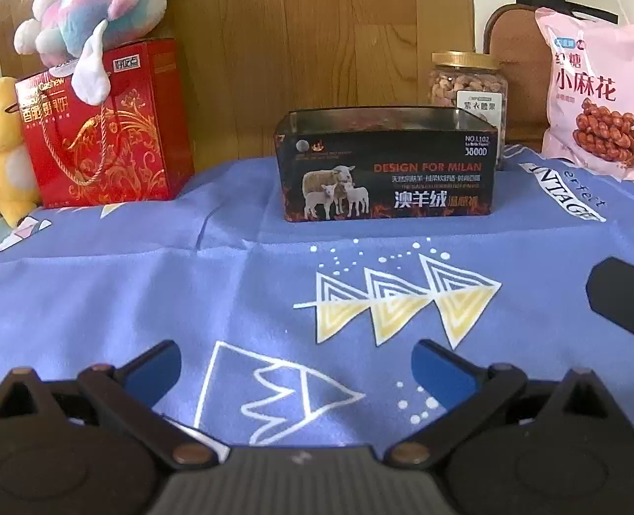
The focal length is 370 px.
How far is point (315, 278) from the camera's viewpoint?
0.870 ft

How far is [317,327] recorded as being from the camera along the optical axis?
0.23 meters

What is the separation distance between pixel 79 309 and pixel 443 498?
28.8 centimetres

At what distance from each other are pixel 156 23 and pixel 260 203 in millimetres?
261

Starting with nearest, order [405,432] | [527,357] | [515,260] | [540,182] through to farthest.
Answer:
[405,432] < [527,357] < [515,260] < [540,182]

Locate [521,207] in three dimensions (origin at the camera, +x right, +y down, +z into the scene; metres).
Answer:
(0.210, -0.051, 0.335)

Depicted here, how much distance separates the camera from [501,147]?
1.368 feet

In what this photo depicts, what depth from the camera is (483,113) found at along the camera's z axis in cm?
38.8

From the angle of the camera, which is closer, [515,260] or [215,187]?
[515,260]

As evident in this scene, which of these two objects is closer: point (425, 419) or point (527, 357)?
point (425, 419)

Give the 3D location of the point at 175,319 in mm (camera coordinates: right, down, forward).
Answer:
(-96, 42, 237)

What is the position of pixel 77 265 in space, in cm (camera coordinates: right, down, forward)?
(-22.6, 0.8, 29.7)

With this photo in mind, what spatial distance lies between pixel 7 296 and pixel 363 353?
333mm

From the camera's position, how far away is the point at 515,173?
405 mm

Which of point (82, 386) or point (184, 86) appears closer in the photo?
point (82, 386)

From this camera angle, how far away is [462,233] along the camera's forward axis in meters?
0.30

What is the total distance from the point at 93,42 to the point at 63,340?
0.29 m

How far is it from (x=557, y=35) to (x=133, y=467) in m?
0.59

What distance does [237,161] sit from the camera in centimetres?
47.4

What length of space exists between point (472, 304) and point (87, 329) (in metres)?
0.27

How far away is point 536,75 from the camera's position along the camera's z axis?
0.42m

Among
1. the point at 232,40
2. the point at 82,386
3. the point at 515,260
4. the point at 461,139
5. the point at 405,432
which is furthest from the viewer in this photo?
the point at 232,40

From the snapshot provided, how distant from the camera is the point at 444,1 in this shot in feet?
1.28
